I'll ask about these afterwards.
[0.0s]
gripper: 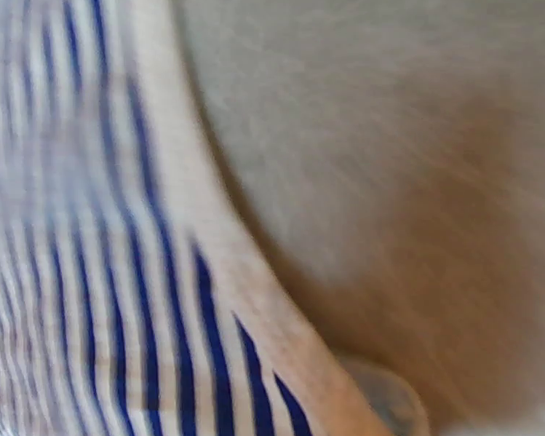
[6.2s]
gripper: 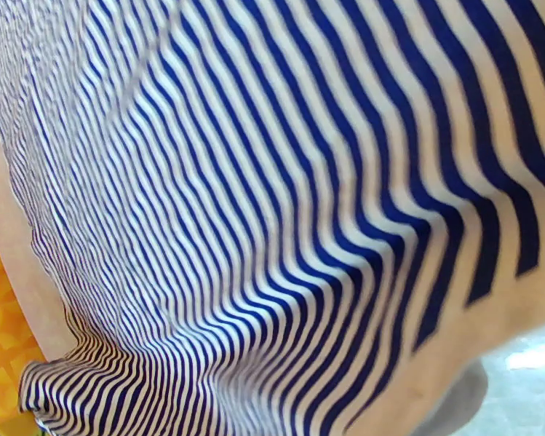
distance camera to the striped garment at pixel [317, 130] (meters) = 0.138
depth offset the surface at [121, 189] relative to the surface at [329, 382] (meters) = 0.087
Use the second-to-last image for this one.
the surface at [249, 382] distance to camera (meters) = 0.108
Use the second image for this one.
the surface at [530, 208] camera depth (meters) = 0.097
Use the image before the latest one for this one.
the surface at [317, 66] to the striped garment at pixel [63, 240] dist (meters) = 0.081
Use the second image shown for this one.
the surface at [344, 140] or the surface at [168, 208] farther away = surface at [168, 208]
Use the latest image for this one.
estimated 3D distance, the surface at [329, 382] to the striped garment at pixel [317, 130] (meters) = 0.076
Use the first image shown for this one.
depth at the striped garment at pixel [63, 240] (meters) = 0.122
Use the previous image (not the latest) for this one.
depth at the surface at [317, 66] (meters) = 0.088
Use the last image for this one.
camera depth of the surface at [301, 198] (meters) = 0.148
